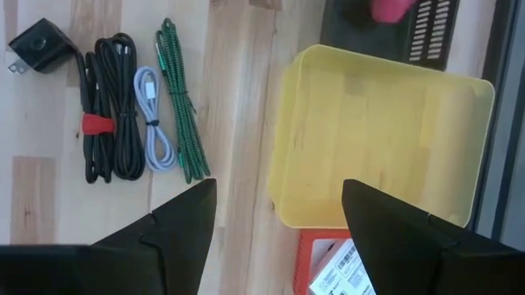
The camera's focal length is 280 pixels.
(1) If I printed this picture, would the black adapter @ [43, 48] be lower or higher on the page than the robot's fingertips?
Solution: higher
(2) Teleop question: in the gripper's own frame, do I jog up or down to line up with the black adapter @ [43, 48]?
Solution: up
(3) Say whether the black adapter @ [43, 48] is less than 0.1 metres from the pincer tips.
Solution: no
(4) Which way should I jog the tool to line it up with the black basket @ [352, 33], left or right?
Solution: right
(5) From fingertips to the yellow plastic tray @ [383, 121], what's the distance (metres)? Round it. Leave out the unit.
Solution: 0.32
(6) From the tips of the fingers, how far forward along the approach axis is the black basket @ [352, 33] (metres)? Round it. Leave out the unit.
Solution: 0.28
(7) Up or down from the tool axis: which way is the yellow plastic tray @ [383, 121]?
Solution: down
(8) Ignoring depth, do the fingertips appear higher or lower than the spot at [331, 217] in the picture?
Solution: higher
